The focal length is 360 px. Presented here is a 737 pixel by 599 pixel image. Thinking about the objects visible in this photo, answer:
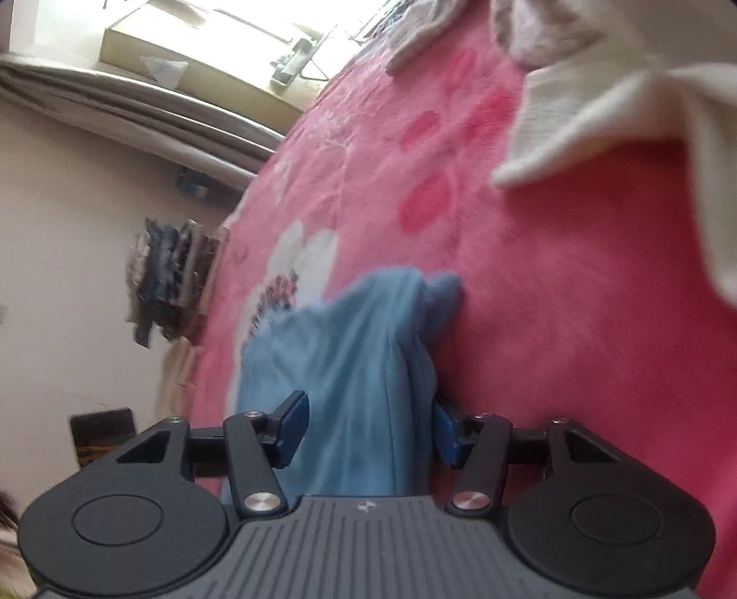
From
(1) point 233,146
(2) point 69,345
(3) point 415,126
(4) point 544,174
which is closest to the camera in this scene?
(4) point 544,174

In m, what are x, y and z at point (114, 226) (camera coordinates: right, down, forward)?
(-1.251, -0.369, 1.405)

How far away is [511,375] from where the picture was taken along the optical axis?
0.385 ft

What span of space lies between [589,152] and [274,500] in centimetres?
14.2

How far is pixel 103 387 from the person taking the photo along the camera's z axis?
1183mm

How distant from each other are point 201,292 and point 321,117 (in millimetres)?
468

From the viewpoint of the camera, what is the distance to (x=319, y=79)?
200.5 centimetres

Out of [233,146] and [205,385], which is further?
[233,146]

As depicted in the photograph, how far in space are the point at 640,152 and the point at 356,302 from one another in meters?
0.144

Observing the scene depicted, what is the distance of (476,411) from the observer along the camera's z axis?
0.409ft

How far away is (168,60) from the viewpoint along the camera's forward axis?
145.9 centimetres

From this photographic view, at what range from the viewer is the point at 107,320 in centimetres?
128.4

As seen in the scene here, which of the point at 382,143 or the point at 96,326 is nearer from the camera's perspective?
the point at 382,143

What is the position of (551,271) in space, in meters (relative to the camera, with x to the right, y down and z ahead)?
(0.066, -0.011, 0.117)

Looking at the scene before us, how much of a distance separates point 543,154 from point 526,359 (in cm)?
7.9

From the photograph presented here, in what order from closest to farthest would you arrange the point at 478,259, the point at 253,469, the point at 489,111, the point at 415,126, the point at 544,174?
the point at 253,469
the point at 544,174
the point at 478,259
the point at 489,111
the point at 415,126

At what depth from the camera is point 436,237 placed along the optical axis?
18.3cm

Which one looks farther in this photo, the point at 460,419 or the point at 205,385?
the point at 205,385

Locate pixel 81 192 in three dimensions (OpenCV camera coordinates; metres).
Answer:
(-1.458, -0.559, 1.312)

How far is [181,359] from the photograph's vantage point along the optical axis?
64.0 cm

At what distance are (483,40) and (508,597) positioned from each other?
1.005 ft

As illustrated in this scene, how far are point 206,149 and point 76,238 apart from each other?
78.6cm

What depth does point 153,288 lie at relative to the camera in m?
0.668
